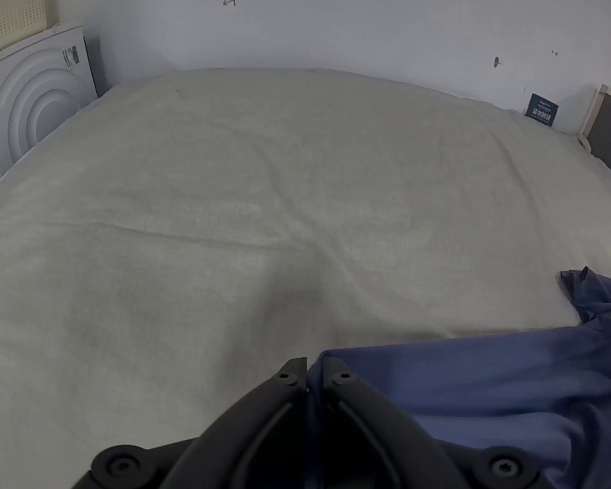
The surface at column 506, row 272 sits 0.227m from the camera.
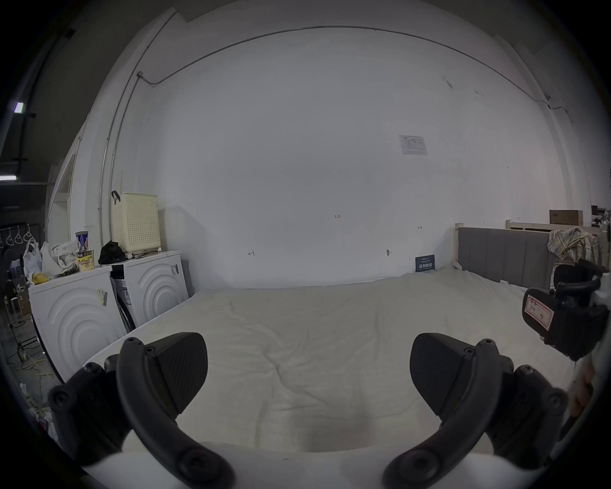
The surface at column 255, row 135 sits 1.200m from the camera.
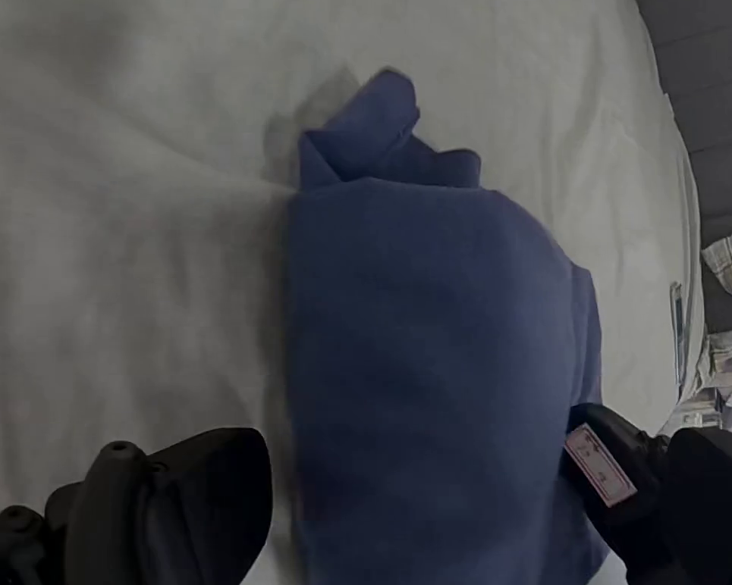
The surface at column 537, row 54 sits 0.269m from the camera.
